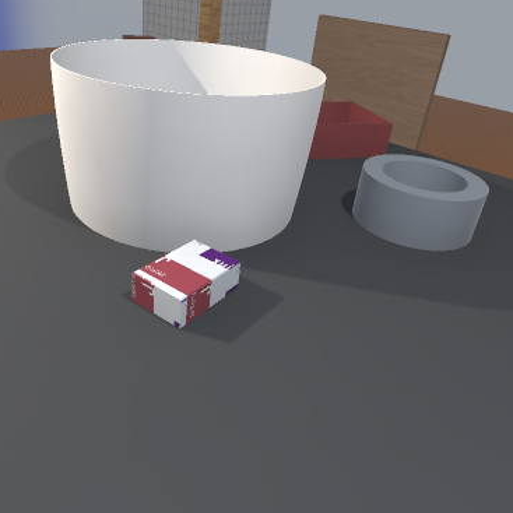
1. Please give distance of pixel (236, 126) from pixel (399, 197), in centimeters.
16.8
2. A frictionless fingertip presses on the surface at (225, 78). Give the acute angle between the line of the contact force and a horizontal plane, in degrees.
3
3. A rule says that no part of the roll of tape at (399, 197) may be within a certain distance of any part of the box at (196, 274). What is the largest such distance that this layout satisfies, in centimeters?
16.3
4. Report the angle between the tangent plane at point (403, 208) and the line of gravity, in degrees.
0
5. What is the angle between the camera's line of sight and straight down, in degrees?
59
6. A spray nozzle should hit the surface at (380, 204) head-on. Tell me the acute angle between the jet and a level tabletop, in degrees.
0
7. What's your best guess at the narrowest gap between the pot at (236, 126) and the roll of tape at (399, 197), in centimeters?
5.5
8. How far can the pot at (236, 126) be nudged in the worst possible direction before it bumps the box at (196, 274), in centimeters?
1.5
